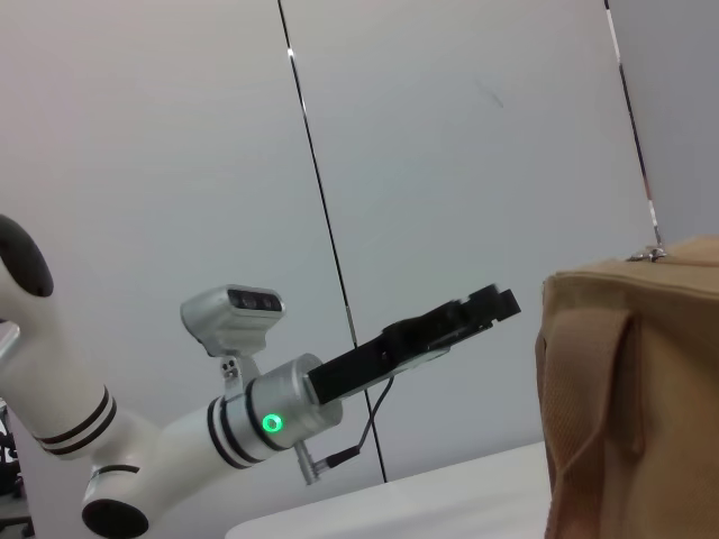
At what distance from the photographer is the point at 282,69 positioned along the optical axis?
83.7 centimetres

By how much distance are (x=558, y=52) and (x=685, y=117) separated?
7.03 inches

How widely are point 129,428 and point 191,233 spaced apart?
32.7cm

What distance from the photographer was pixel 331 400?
51.4 cm

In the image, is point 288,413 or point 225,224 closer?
point 288,413

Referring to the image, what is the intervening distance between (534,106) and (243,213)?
391mm

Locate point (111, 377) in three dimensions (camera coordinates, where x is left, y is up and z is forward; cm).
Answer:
(30.3, -12.7, 81.3)

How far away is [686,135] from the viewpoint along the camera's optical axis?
31.35 inches

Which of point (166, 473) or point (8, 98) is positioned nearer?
point (166, 473)

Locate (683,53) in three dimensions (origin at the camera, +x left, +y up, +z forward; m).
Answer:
(-0.354, 0.244, 0.769)

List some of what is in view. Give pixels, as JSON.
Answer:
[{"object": "bag", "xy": [629, 394]}]

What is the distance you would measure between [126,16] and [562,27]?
0.537 meters

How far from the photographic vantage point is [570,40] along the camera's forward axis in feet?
2.864

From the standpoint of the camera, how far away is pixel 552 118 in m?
0.871

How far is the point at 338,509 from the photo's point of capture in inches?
30.87

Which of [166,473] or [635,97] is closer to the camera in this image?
[166,473]

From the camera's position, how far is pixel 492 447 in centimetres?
86.0

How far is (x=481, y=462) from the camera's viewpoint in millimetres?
839
